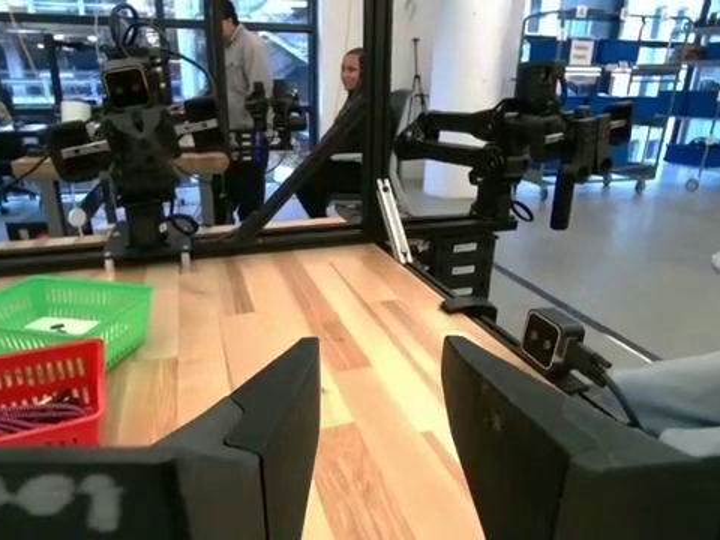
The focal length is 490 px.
The spot at [254, 245] appears at a camera distance of 78.3 cm.
The range from the camera to the spot at [146, 206] is 69.9 cm.
Looking at the spot at [578, 44] and the spot at [11, 413], the one further back is the spot at [578, 44].
The camera sees the spot at [533, 437] at a depth of 6.7 cm.
Seen from the camera, the spot at [516, 360] lies at a depth of 48.2 cm.
Measured from the camera, the spot at [530, 41] is 400.5 cm away.
